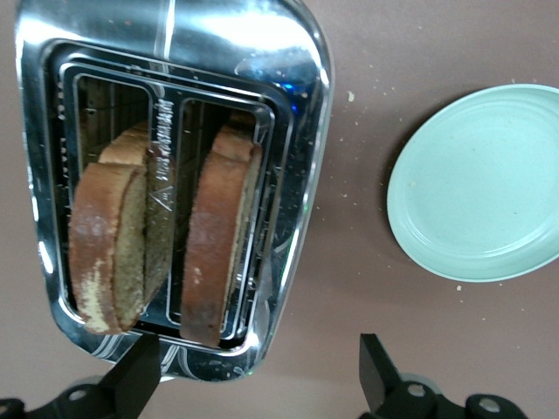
- find the forward offset of the blue plate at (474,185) from the fingertips along the gripper's axis
- 18.1 cm
- The toaster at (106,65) vs. the bread at (222,209) — which is nearer the gripper?
- the bread
- To get my fingers lined up with the blue plate, which way and how far do I move sideways?
- right: 20.3 cm
